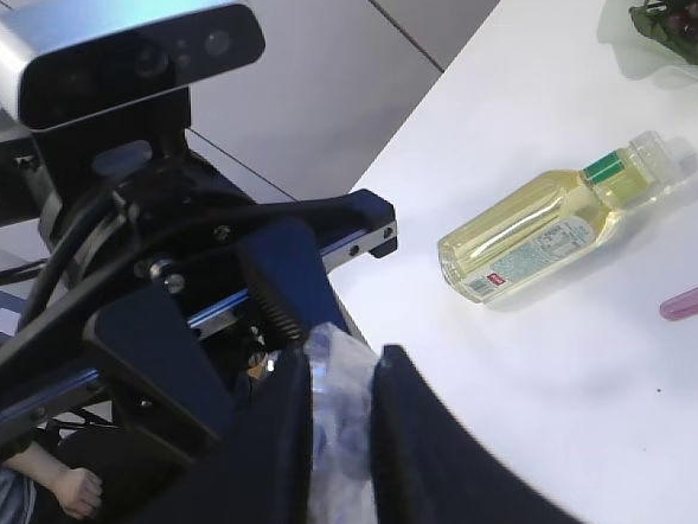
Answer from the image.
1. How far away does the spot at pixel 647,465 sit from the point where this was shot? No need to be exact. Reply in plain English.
The spot at pixel 647,465 has a depth from the camera of 0.39 m.
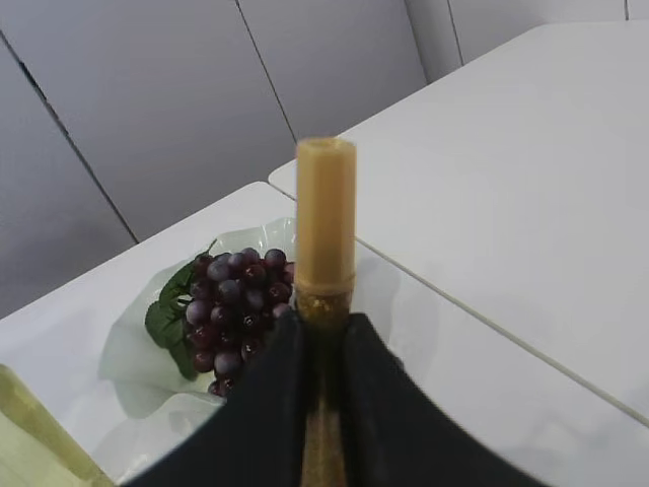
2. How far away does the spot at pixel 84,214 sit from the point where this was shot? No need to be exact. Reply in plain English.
The spot at pixel 84,214 has a depth from the camera of 1.01 m.
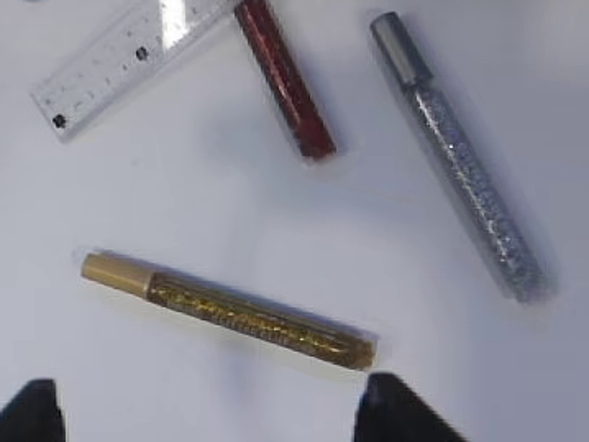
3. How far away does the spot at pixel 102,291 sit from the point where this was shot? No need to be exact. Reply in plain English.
The spot at pixel 102,291 has a depth from the camera of 0.36 m.
